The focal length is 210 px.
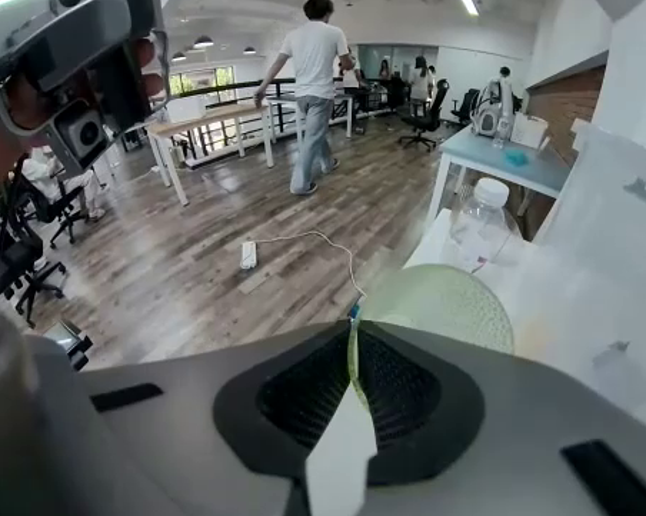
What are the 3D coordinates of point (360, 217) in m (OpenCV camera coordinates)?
(0.318, -0.337, 1.784)

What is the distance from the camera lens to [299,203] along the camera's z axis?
1.955m

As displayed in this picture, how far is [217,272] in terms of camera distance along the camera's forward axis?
1430mm

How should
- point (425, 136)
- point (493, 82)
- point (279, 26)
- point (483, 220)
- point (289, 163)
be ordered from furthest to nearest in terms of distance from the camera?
point (279, 26) > point (425, 136) > point (289, 163) > point (493, 82) > point (483, 220)

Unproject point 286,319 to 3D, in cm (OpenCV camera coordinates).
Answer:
(-20.0, 33.5, 118.7)

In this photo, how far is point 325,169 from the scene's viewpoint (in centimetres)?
231.3

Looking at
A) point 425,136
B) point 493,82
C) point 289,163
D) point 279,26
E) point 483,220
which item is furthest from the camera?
point 279,26

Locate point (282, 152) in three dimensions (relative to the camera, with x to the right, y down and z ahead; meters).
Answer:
(-0.629, -1.521, 2.921)

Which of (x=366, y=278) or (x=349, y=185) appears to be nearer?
(x=366, y=278)

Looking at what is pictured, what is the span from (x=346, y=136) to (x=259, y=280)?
318.1cm

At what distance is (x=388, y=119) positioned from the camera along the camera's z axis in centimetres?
452.2

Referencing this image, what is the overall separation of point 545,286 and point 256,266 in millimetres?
1450

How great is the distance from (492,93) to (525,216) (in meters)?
1.271

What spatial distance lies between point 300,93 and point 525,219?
238.5cm

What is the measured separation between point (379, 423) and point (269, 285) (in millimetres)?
1305

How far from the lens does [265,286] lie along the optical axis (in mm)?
1341

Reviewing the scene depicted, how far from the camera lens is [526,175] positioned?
0.707 meters

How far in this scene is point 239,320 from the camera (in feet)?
3.888

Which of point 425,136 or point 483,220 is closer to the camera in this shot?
point 483,220

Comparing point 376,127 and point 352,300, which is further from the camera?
point 376,127

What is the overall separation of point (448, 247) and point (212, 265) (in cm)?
153.1

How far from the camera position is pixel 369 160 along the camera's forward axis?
2.639 m

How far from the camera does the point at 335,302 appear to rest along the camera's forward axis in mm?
1247
